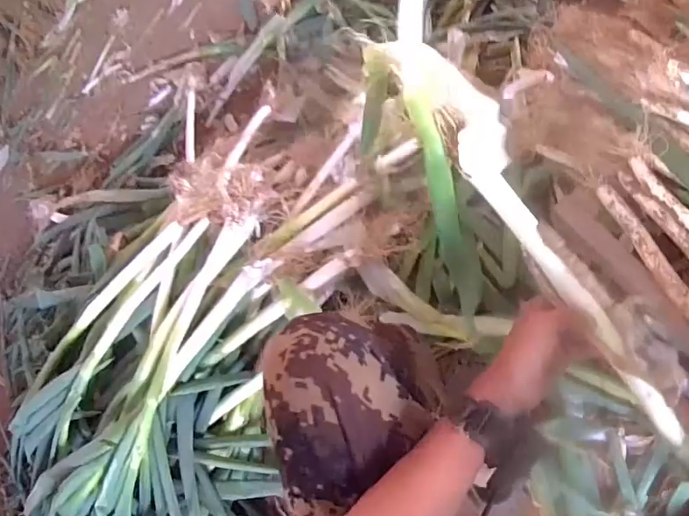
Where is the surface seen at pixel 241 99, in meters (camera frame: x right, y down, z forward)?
(-0.267, -0.360, 1.231)

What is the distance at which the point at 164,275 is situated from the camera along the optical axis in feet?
2.75

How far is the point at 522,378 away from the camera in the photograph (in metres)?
0.44

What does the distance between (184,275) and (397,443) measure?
0.50 meters

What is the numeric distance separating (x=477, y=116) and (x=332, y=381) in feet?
0.85

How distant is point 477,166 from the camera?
1.489 ft

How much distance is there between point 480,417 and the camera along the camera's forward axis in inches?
16.90

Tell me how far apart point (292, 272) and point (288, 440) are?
1.277ft

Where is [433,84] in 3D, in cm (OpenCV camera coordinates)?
(7.1, -15.3, 45.8)

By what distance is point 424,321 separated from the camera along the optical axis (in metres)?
0.88

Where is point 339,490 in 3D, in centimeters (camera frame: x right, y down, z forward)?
(-1.7, 19.1, 43.0)

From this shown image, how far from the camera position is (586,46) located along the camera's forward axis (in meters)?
0.59

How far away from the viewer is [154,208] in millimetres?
1098

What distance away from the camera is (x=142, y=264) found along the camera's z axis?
0.89 meters

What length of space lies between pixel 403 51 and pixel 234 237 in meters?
0.44

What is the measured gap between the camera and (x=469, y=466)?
0.41m
